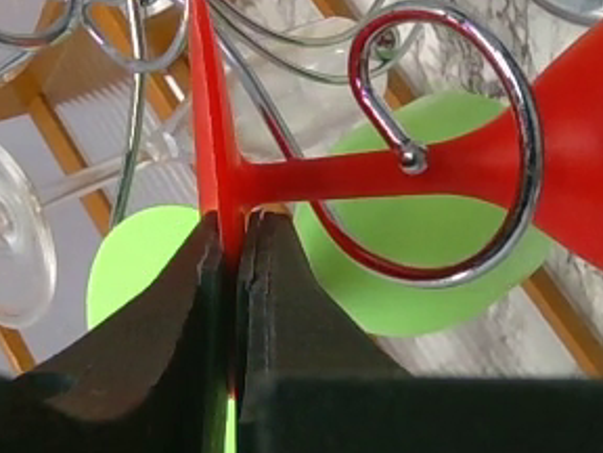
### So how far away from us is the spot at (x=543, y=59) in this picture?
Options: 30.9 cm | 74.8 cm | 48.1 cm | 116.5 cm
48.1 cm

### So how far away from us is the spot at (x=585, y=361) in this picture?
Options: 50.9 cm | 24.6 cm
50.9 cm

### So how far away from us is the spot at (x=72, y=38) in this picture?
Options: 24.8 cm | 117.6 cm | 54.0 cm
54.0 cm

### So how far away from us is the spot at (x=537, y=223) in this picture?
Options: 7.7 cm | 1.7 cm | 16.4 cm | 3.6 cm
16.4 cm

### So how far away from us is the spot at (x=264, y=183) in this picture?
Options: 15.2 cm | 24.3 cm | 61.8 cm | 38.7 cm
15.2 cm

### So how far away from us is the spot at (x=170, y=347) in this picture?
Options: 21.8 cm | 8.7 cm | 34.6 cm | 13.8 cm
8.7 cm

